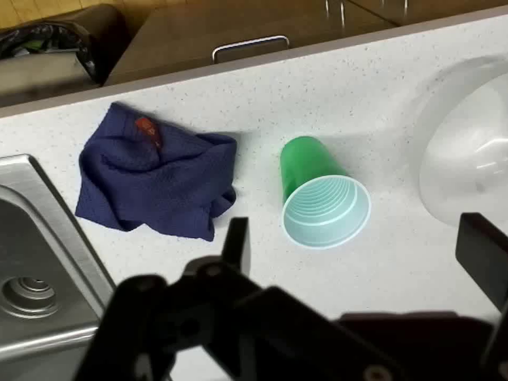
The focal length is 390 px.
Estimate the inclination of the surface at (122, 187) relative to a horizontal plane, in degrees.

Approx. 24 deg.

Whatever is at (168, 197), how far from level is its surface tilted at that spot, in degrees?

Approx. 10 deg.

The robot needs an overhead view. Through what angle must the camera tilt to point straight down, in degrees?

Approx. 35 deg.

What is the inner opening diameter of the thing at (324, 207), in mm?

Approx. 85 millimetres.

